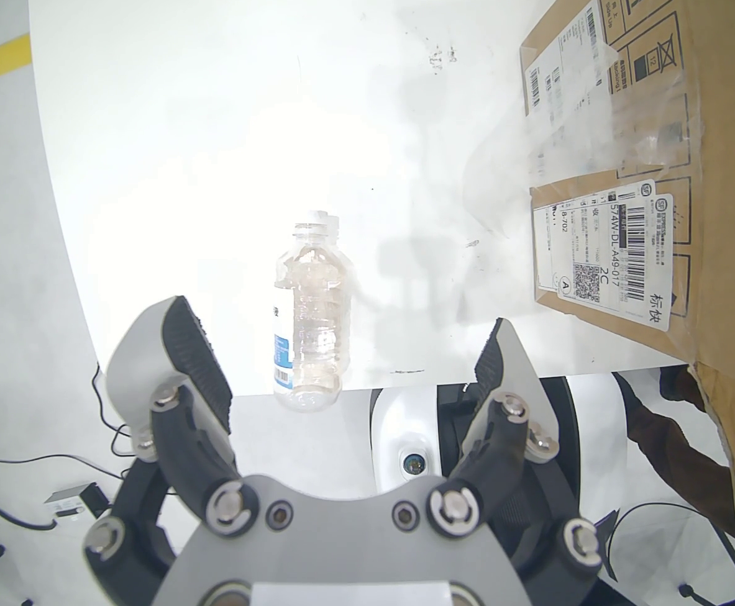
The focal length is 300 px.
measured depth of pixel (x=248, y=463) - 103.8 centimeters.
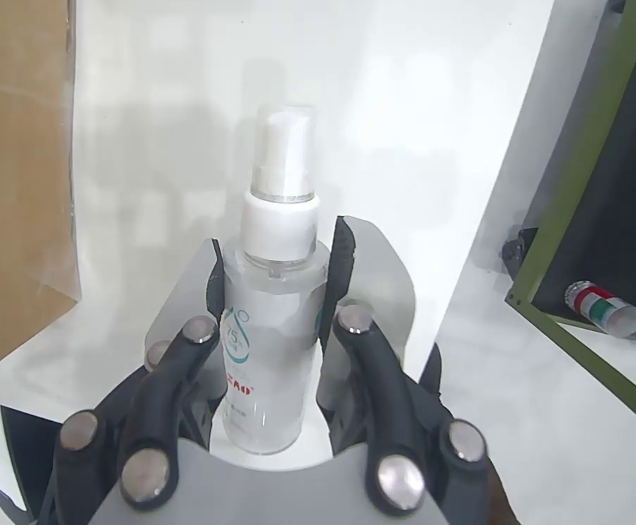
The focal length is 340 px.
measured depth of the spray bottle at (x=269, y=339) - 11.2 centimeters.
